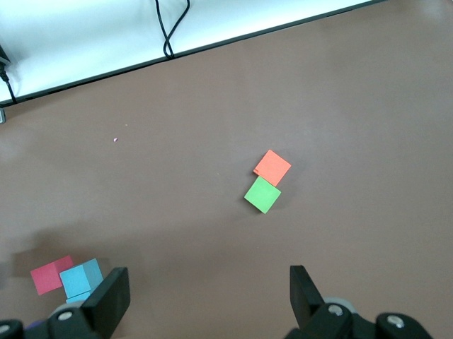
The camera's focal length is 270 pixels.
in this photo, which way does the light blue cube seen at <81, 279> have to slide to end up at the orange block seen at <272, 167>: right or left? right
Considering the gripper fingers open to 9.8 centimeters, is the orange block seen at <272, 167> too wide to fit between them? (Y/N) N.
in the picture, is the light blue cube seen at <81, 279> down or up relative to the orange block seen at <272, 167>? down
